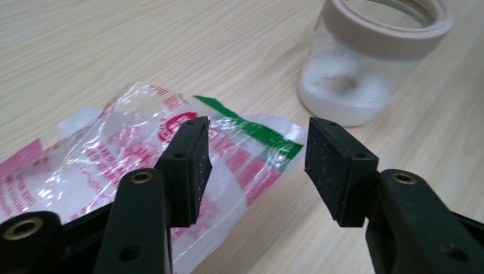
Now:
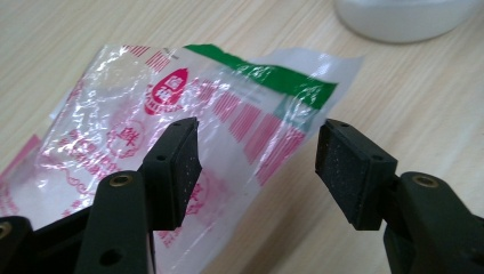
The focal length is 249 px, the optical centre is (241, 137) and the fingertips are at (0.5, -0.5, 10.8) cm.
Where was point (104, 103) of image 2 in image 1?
[127, 125]
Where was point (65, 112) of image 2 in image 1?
[95, 126]
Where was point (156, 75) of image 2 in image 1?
[170, 113]
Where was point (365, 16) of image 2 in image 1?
[317, 103]
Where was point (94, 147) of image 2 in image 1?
[113, 159]
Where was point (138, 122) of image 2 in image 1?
[153, 146]
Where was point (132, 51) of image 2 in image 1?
[156, 91]
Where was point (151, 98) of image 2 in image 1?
[165, 129]
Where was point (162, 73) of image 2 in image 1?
[174, 112]
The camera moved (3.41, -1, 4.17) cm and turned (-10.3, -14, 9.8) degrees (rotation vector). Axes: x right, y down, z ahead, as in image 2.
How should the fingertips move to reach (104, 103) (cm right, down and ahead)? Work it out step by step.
Same point in image 1: (127, 125)
Lens distortion: small
Without the rotation = (127, 125) rotated by (10.3, 14, -9.8) degrees = (189, 96)
Parallax in x = 189 - 104 = 85 px
Pixels from centre = 189 - 241 = -52 px
Depth = (focal length * move right - pixels from centre * move ahead) / parallax = (249 * 3.41 - (-52) * 4.17) / 85 = (849.09 - (-216.84)) / 85 = 1065.93 / 85 = 12.5 cm
Right of the camera = (x - centre x) * depth / focal length = (104 - 241) * 12.5 / 249 = -6.9 cm
Down from the camera = (y - centre y) * depth / focal length = (103 - 137) * 12.5 / 249 = -1.7 cm
Offset = (right, down, depth) - fingertips = (-6.9, -1.7, 12.5) - (0.5, -0.5, 10.8) = (-7.4, -1.2, 1.7) cm
Between the fingers? no
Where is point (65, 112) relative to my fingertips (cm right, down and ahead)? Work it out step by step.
Same point in image 1: (95, 126)
Lens distortion: small
Without the rotation = (95, 126) rotated by (10.3, 14, -9.8) degrees = (163, 102)
Parallax in x = 163 - 65 = 98 px
Pixels from centre = 163 - 241 = -78 px
Depth = (focal length * move right - pixels from centre * move ahead) / parallax = (249 * 3.41 - (-78) * 4.17) / 98 = (849.09 - (-325.26)) / 98 = 1174.35 / 98 = 12.0 cm
Right of the camera = (x - centre x) * depth / focal length = (65 - 241) * 12.0 / 249 = -8.5 cm
Down from the camera = (y - centre y) * depth / focal length = (112 - 137) * 12.0 / 249 = -1.2 cm
Offset = (right, down, depth) - fingertips = (-8.5, -1.2, 12.0) - (0.5, -0.5, 10.8) = (-9.0, -0.7, 1.2) cm
Between the fingers? no
